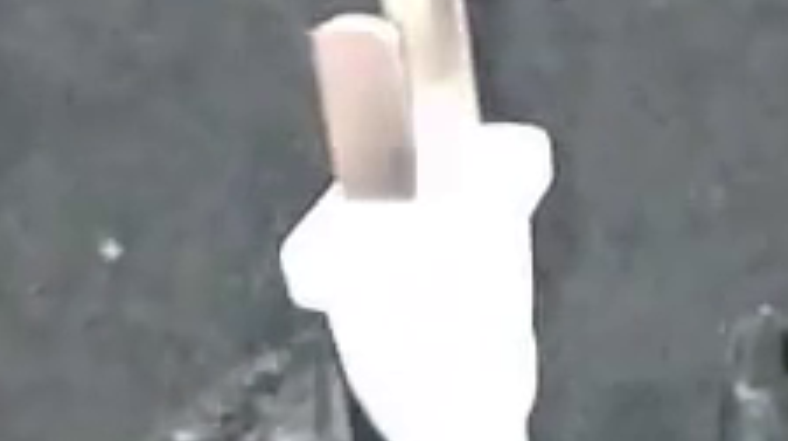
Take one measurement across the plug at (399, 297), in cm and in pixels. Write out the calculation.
Real size ≈ 1.9 cm
Opposite edges: (291, 296), (529, 300)
Apparent size = sqrt((529 - 291)^2 + (300 - 296)^2) = 238 px
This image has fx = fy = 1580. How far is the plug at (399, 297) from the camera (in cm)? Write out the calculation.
Distance from the camera = focal length * real size / apparent size = 1580 * 1.9 / 238 = 12.6 cm
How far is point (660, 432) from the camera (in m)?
0.137
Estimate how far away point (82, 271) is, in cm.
12.3
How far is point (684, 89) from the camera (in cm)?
12.9
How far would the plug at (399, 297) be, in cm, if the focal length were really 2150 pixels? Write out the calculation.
Distance from the camera = focal length * real size / apparent size = 2150 * 1.9 / 238 = 17.2 cm
